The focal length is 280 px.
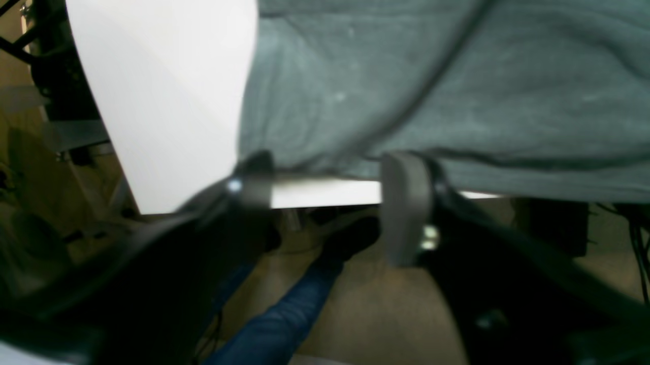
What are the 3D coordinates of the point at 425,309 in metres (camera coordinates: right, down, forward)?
(0.327, 0.431, 0.951)

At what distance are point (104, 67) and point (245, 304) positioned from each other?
1174 millimetres

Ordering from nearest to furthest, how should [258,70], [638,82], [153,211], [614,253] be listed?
[638,82] → [258,70] → [153,211] → [614,253]

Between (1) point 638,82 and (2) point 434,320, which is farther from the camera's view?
(2) point 434,320

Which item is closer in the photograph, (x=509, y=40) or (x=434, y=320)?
(x=509, y=40)

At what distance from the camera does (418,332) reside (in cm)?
98.0

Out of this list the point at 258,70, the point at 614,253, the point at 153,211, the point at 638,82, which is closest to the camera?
the point at 638,82

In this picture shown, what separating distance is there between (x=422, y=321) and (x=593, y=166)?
98.8cm

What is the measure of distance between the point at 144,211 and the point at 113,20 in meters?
0.163

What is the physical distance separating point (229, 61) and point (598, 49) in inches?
8.12

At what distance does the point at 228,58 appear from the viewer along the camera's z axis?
18.9 cm

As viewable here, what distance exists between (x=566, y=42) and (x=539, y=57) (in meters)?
0.013

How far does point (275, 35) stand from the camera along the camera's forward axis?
0.564 ft

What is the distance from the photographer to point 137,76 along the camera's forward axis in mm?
218

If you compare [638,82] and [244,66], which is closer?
[638,82]

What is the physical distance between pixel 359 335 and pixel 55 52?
1290mm

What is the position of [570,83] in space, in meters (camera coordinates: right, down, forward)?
(0.114, -0.048, 0.129)

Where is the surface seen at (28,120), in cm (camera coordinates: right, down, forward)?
(-143.1, -30.9, 127.8)

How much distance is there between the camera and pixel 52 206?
1419 mm

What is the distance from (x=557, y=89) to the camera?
0.129m

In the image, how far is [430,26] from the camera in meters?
0.143

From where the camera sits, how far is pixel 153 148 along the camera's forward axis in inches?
9.34

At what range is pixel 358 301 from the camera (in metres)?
1.024
